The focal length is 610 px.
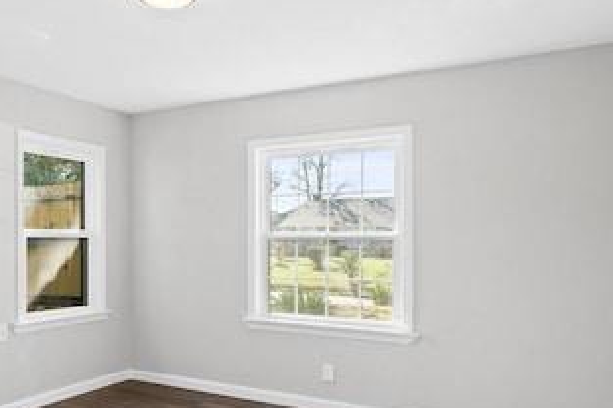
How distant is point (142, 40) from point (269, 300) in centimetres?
236

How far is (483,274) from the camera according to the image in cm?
424

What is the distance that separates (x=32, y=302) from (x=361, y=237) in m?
2.57

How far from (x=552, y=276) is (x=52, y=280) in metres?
3.59

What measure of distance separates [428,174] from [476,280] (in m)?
0.78

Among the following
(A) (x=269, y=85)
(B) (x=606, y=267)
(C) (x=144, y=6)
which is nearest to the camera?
(C) (x=144, y=6)

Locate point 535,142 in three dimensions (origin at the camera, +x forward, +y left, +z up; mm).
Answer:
(4148, -1389, 370)

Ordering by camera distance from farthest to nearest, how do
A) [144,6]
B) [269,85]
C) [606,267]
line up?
[269,85] > [606,267] > [144,6]

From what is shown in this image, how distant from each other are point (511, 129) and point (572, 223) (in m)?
0.69

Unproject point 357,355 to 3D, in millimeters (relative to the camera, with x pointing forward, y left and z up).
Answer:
(4537, -352, -1115)

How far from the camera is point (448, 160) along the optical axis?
14.4ft

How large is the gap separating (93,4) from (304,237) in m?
2.48

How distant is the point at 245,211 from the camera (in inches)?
197

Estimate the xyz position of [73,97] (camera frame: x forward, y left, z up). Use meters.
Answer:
(4.79, 1.90, 0.87)

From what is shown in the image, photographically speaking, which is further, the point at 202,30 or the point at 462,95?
the point at 462,95

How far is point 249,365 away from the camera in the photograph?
490 centimetres

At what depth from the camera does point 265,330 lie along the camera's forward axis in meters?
4.86

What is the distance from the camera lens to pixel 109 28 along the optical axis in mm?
3355

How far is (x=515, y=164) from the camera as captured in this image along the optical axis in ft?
13.8

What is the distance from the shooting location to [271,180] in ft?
16.6

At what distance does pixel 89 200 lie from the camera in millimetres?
5086

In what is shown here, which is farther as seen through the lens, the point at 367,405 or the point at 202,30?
the point at 367,405

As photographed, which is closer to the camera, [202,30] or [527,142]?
[202,30]
